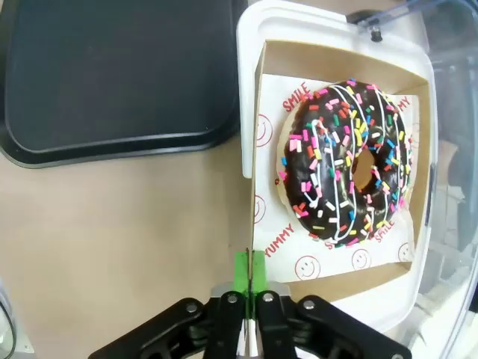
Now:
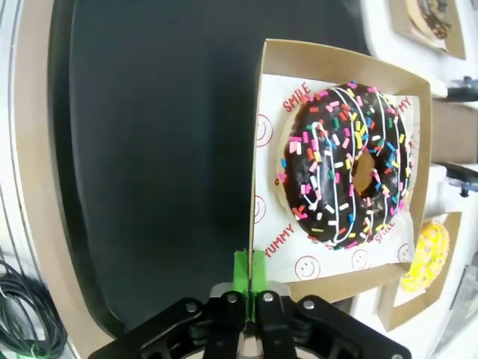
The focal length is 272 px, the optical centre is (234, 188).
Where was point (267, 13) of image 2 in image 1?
out of view
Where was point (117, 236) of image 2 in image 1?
[24, 55]
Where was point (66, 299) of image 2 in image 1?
out of view
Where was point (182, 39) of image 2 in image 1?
out of view
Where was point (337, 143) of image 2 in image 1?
moved
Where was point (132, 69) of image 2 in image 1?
out of view
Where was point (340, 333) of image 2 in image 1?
on the gripper
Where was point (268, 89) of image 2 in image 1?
moved
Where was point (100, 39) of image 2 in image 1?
out of view
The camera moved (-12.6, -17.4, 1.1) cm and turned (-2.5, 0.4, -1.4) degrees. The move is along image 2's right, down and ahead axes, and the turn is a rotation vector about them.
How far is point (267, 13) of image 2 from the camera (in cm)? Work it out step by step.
Same point in image 1: out of view, so can't triangulate
Depth ≈ 15.6 cm
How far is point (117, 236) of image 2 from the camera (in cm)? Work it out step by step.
Same point in image 1: (24, 55)
Lens distortion: too large to triangulate
Depth ≈ 16.6 cm
